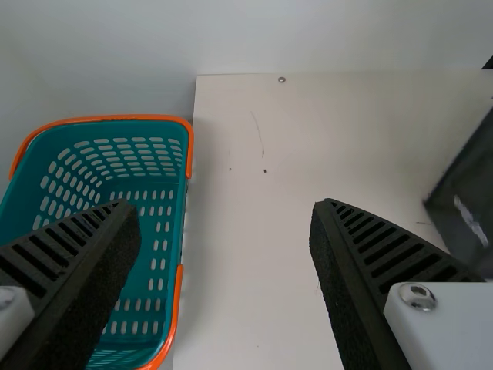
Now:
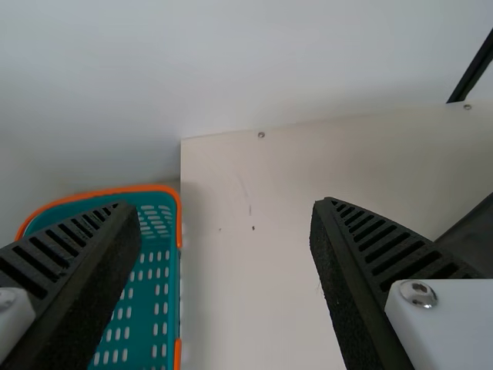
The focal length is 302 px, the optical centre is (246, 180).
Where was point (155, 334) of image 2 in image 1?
[152, 269]
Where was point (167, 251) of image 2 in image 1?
[171, 191]
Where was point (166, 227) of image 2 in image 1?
[173, 164]
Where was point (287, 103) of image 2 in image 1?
[314, 48]
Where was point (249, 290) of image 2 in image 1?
[255, 232]
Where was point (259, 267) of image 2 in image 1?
[268, 211]
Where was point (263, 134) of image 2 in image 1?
[283, 79]
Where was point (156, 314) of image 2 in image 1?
[155, 249]
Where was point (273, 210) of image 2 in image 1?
[287, 157]
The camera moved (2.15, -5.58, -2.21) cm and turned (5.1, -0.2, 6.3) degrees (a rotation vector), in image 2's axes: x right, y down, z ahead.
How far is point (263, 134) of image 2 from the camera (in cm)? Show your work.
Match in image 1: (283, 79)
Lens distortion: small
Without the rotation = (283, 79) rotated by (-5.1, 0.2, -6.3) degrees = (274, 105)
Disparity in y = 105 - 134 = -29 px
Pixels from centre = 105 - 180 = -75 px
Depth = (focal length × move down - pixels from centre × move ahead) / disparity = (302 × (-5.58) - (-75) × (-2.21)) / (-29) = (-1685.16 - 165.75) / (-29) = -1850.91 / (-29) = 63.8 cm
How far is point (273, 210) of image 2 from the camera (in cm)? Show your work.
Match in image 1: (287, 157)
Lens distortion: small
Without the rotation = (287, 157) rotated by (-5.1, 0.2, -6.3) degrees = (287, 179)
Disparity in y = 179 - 210 = -31 px
Pixels from centre = 179 - 180 = -1 px
Depth = (focal length × move down - pixels from centre × move ahead) / disparity = (302 × (-5.58) - (-1) × (-2.21)) / (-31) = (-1685.16 - 2.21) / (-31) = -1687.37 / (-31) = 54.4 cm
